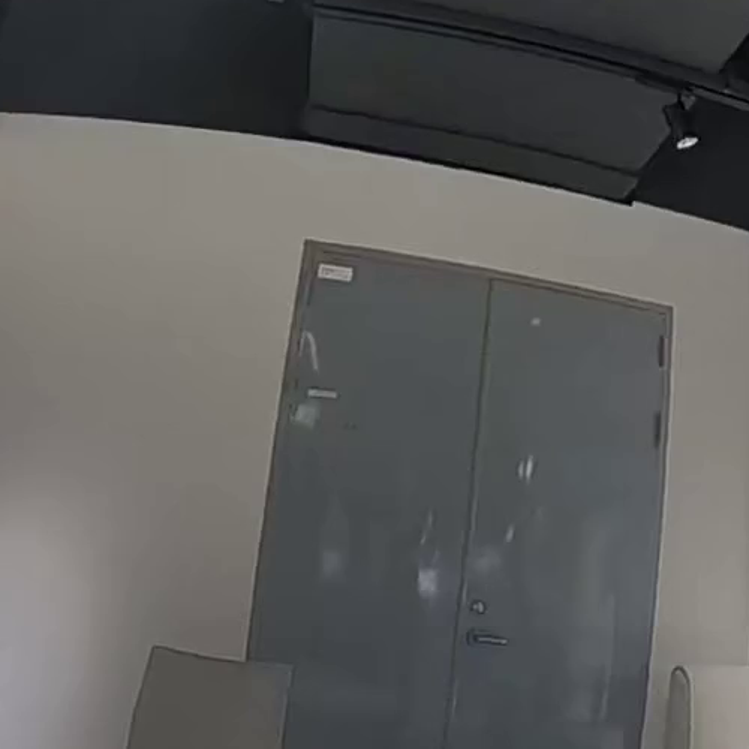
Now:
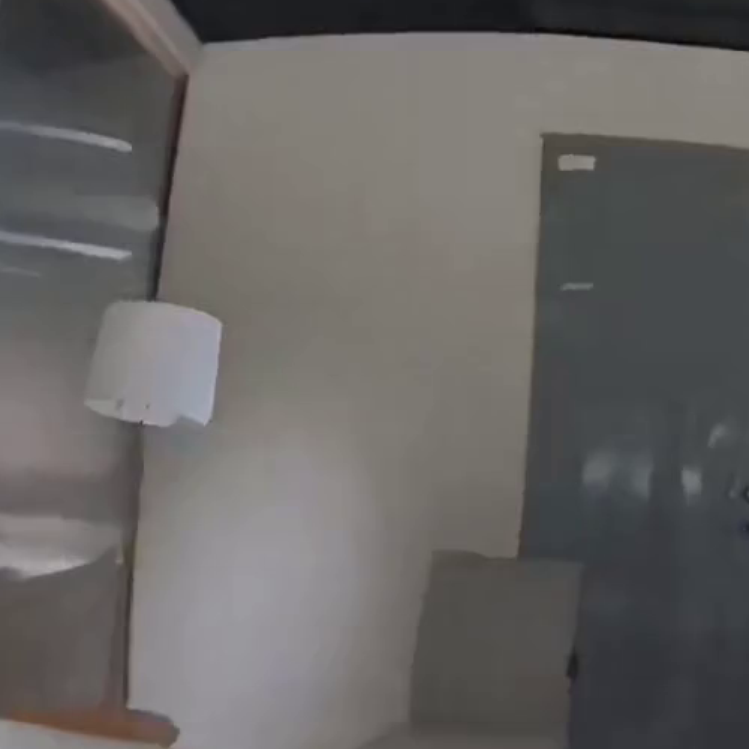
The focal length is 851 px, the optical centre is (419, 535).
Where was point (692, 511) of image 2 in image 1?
[428, 615]
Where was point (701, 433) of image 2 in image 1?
[440, 541]
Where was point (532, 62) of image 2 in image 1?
[308, 168]
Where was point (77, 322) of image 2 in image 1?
out of view
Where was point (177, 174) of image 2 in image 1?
out of view
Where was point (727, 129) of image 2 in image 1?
[487, 251]
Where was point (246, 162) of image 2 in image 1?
[18, 237]
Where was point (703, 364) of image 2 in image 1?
[439, 477]
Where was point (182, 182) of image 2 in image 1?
out of view
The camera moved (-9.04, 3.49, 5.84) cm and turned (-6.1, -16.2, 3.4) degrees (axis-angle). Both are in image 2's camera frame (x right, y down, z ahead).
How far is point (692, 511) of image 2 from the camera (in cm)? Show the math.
Match in image 1: (428, 615)
Lens distortion: too large to triangulate
Depth ≈ 277.9 cm
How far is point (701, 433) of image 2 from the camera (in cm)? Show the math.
Match in image 1: (440, 541)
Lens distortion: too large to triangulate
Depth ≈ 277.1 cm
